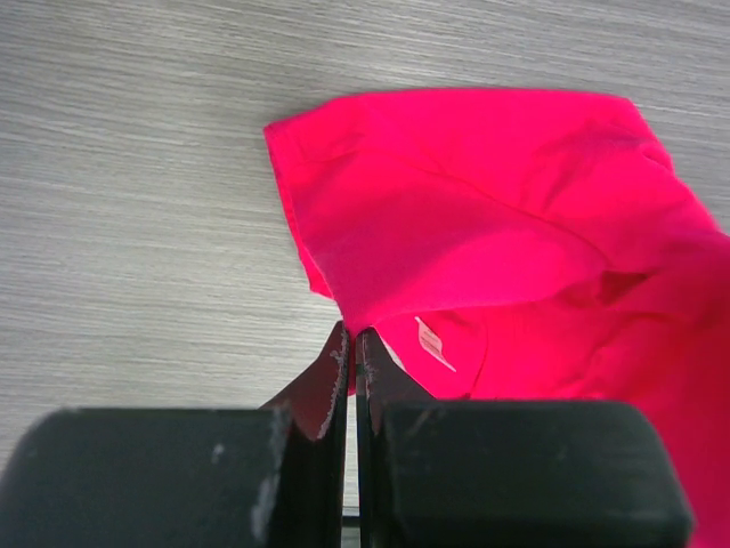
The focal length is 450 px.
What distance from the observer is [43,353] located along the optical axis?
0.30 meters

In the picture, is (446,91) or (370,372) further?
(446,91)

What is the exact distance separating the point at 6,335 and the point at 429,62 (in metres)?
0.33

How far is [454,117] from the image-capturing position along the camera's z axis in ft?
0.90

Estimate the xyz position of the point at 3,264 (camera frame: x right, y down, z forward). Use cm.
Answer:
(-23.1, -0.8, 28.3)

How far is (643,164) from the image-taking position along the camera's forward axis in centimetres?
27.3

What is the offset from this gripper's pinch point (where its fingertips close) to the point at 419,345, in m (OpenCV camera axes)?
(0.040, 0.029, 0.157)

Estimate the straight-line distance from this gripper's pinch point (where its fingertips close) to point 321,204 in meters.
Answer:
0.14

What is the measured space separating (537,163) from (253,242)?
18.9 cm

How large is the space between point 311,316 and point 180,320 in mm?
89

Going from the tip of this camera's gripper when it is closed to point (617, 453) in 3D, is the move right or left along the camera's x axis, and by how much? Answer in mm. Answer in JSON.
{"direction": "right", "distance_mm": 21}

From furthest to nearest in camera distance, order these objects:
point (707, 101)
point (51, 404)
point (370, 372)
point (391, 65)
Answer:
point (51, 404), point (707, 101), point (391, 65), point (370, 372)

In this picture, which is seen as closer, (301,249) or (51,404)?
(301,249)

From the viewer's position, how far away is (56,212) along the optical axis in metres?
0.28

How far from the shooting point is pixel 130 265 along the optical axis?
0.29m

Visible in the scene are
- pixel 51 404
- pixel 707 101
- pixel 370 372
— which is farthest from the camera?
pixel 51 404

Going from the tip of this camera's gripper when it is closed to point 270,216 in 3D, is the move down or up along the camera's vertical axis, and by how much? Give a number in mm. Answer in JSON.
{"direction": "up", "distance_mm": 57}

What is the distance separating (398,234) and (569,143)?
0.400 feet

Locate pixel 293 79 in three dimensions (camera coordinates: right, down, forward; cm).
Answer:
(-4.3, -11.7, 26.6)

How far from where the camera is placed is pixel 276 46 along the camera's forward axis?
259 millimetres

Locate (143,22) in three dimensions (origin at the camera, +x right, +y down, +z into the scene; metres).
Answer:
(-0.126, -0.143, 0.250)

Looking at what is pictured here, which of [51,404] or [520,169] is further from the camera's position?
[51,404]

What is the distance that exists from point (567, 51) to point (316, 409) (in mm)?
287

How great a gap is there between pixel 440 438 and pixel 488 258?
26.0 centimetres

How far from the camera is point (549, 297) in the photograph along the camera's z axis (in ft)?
0.99

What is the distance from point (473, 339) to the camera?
1.006 ft

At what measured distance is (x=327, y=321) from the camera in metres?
0.31
